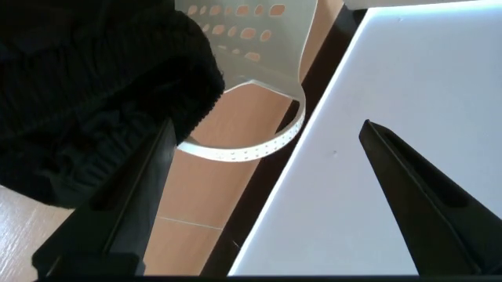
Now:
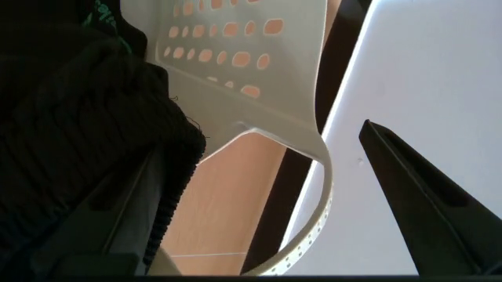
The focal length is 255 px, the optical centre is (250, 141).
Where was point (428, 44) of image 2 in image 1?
[405, 59]
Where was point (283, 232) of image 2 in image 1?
[259, 212]
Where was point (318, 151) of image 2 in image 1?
[299, 92]
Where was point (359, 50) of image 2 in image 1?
[348, 58]
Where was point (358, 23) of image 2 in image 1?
[349, 35]
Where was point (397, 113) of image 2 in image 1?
[372, 114]
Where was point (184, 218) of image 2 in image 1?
[171, 183]
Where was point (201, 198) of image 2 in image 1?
[189, 167]
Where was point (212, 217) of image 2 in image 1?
[196, 187]
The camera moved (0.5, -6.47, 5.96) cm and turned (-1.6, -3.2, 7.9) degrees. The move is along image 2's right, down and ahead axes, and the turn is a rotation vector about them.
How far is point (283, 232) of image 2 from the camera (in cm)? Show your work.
Match in image 1: (259, 212)
Lens distortion: small
With the camera's turn undone = (259, 212) rotated by (1.6, 3.2, -7.9) degrees = (282, 202)
Shift in y = 202 - 232 = -30 px
Pixels from centre = 202 - 141 = 61 px
Depth = (focal length * move down - pixels from centre * move ahead) / shift = (255 * (-6.47) - 61 * 5.96) / (-30) = (-1649.85 - 363.56) / (-30) = -2013.41 / (-30) = 67.1 cm
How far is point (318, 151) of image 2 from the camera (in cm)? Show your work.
Match in image 1: (299, 92)
Lens distortion: small
With the camera's turn undone = (299, 92) rotated by (1.6, 3.2, -7.9) degrees = (306, 77)
Shift in y = 77 - 151 = -74 px
Pixels from centre = 77 - 141 = -64 px
Depth = (focal length * move down - pixels from centre * move ahead) / shift = (255 * (-6.47) - (-64) * 5.96) / (-74) = (-1649.85 - (-381.44)) / (-74) = -1268.41 / (-74) = 17.1 cm
